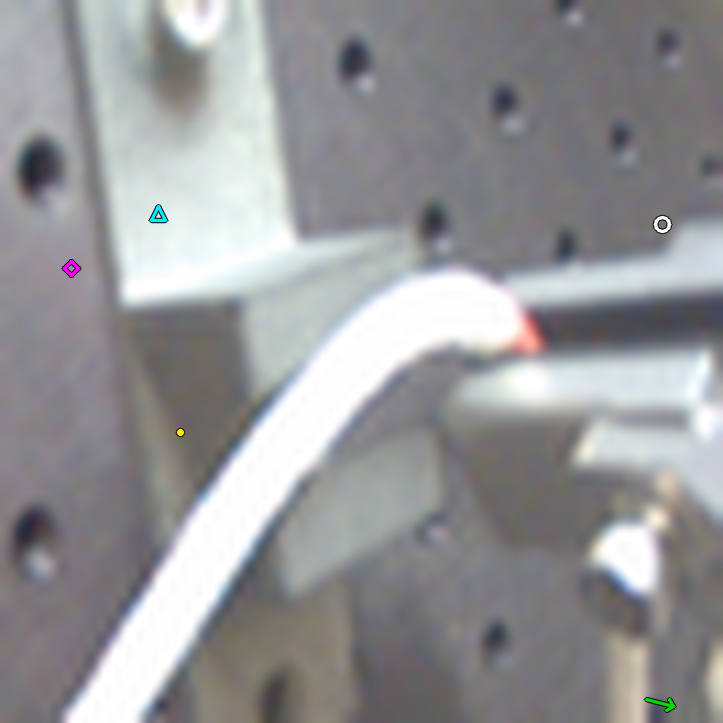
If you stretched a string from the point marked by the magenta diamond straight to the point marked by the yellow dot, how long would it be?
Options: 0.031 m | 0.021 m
0.021 m

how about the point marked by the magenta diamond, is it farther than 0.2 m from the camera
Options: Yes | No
No

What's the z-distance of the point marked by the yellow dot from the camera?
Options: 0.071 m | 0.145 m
0.145 m

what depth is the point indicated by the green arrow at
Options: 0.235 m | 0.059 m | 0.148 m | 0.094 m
0.235 m

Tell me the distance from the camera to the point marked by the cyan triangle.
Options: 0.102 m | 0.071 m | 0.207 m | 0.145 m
0.145 m

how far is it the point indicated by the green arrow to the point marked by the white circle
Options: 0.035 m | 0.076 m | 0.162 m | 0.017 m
0.076 m

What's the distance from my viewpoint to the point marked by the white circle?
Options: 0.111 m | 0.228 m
0.228 m

